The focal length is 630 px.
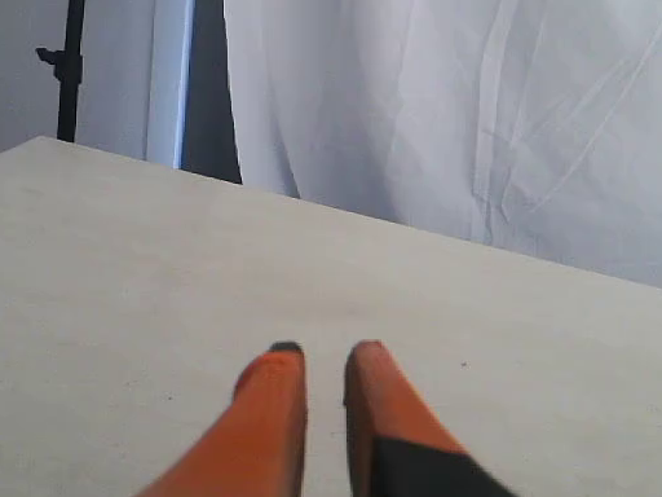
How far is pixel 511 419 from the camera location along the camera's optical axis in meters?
0.399

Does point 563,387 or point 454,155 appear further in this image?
point 454,155

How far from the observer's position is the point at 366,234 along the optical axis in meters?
0.592

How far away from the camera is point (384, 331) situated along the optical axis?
45.5cm

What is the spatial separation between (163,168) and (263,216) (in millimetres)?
125

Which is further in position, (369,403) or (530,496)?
(530,496)

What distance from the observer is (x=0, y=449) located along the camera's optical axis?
0.306 metres

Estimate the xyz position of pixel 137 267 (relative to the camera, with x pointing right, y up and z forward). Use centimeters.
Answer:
(-14.1, -1.4, 46.5)

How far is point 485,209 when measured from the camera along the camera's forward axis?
71.2cm

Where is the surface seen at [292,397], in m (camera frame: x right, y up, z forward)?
(-0.006, -0.023, 0.098)

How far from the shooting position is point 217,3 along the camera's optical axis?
0.765 m

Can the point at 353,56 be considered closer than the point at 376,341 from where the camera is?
No

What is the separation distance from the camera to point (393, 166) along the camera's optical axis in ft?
2.311

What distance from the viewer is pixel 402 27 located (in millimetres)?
633

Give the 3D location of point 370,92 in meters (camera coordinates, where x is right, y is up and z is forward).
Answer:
(0.042, 0.166, 0.669)

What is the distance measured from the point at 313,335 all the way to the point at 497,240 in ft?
1.184

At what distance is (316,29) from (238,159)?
6.93 inches

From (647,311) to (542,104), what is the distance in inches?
8.89

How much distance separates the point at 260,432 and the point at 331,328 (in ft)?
1.194

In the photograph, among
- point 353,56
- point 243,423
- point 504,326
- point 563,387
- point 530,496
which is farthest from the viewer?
point 353,56

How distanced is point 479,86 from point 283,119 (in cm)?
21.6

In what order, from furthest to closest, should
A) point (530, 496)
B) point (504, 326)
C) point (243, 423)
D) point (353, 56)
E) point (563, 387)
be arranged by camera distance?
point (353, 56) > point (504, 326) > point (563, 387) > point (530, 496) > point (243, 423)

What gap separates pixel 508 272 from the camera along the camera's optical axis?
57.9 cm
